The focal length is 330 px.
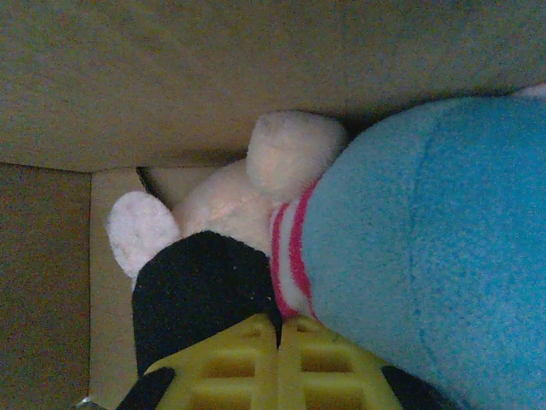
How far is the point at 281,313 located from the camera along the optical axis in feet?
0.279

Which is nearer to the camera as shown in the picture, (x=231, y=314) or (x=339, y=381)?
(x=339, y=381)

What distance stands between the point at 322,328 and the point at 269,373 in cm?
1.9

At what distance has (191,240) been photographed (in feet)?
0.328

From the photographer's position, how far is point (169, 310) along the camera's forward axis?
0.095m

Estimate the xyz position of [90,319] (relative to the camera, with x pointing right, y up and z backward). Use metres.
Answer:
(-0.104, -0.065, -0.187)

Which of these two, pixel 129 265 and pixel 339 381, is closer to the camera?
pixel 339 381

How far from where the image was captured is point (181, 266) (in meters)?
0.098

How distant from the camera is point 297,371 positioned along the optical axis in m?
0.061

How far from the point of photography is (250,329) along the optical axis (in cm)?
7.8

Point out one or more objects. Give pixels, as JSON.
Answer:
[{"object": "plush toy", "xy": [426, 239]}]

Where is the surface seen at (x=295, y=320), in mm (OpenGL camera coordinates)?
(5, -28, -81)

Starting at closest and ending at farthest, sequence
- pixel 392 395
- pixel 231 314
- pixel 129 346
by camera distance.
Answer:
pixel 392 395
pixel 231 314
pixel 129 346

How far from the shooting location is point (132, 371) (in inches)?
6.91

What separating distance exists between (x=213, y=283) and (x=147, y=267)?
0.90 inches

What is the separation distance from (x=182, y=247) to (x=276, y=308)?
0.034m

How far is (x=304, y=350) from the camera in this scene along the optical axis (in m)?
0.069
